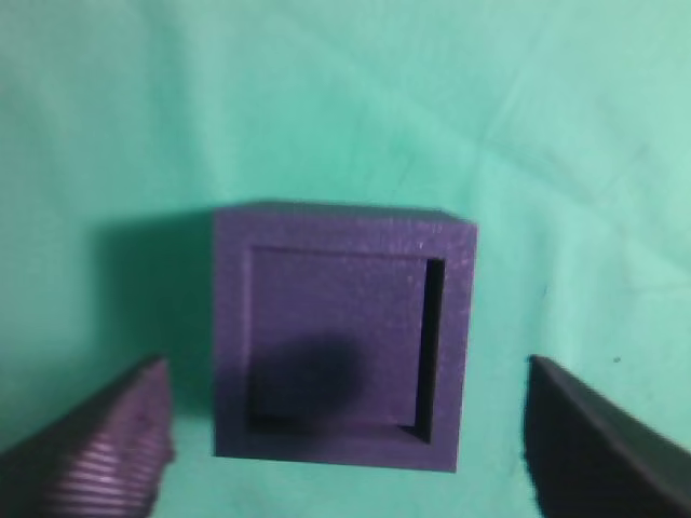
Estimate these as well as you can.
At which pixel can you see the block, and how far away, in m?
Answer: (x=333, y=340), 0.18 m
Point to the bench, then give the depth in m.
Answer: The camera can't see the bench from here.
